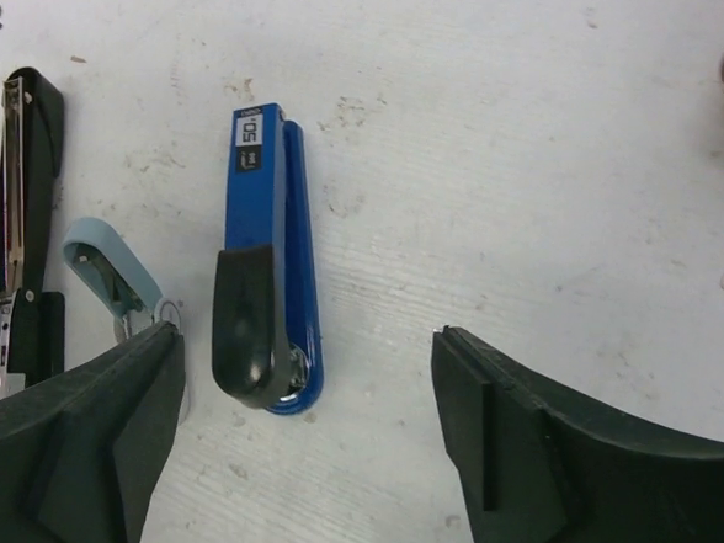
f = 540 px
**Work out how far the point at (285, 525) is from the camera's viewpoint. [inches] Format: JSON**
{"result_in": 9.8}

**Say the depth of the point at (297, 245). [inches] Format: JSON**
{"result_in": 10.5}

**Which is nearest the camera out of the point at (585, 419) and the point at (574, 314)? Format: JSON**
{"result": "point at (585, 419)"}

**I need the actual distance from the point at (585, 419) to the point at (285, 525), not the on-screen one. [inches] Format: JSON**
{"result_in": 8.1}

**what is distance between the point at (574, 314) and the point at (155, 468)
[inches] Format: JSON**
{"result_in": 7.6}

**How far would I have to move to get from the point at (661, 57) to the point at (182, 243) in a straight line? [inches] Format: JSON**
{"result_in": 10.2}

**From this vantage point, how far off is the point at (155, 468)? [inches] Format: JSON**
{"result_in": 4.7}

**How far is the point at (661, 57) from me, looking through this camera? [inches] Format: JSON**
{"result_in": 10.4}

